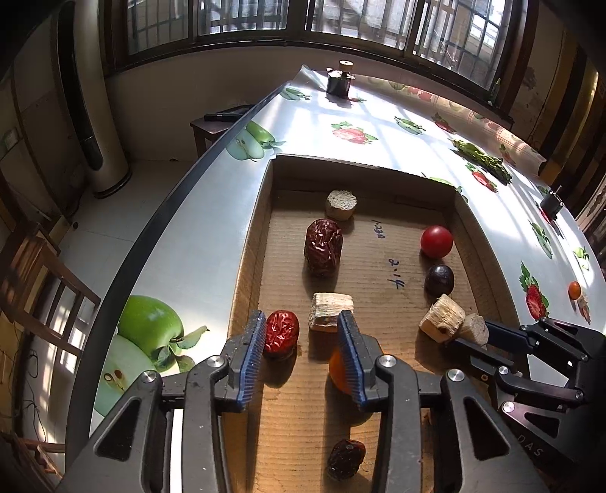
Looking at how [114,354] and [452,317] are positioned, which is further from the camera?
[452,317]

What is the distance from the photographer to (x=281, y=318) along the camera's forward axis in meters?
0.13

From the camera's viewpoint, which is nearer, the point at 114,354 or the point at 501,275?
the point at 114,354

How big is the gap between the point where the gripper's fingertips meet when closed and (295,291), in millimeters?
30

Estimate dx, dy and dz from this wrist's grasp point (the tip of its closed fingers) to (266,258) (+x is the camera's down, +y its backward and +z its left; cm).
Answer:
(-3.2, -4.2, 2.7)

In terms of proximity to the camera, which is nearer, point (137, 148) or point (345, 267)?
point (345, 267)

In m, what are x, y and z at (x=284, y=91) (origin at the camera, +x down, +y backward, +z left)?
(-0.338, -0.394, 0.036)

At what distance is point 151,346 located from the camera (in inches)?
4.51

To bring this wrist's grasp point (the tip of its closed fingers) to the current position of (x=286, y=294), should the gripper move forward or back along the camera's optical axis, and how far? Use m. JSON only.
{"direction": "forward", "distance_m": 0.026}

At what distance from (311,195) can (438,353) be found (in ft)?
0.57

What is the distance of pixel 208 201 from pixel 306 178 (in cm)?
9.1

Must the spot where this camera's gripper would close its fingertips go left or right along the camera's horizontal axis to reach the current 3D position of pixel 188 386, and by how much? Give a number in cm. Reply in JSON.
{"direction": "left", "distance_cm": 3.8}

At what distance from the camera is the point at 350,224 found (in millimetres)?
199

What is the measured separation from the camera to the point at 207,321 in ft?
0.46

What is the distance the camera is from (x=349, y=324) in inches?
3.92

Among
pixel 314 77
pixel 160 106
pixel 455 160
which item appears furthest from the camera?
pixel 160 106

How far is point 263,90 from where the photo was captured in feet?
3.31

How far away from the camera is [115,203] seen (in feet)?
3.88

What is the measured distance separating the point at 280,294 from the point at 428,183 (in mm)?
183

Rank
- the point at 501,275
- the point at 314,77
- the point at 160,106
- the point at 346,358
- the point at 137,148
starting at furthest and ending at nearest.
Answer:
the point at 137,148 > the point at 160,106 > the point at 314,77 > the point at 501,275 > the point at 346,358

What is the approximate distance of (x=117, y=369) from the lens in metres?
0.10

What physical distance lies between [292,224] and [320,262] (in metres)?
0.06

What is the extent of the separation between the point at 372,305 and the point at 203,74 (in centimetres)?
141.6

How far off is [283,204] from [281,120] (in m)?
0.20

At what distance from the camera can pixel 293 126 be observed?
320mm

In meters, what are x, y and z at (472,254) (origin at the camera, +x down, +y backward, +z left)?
(-0.001, -0.181, -0.165)

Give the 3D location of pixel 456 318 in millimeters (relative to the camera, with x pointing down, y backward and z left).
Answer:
(41, -123, -100)
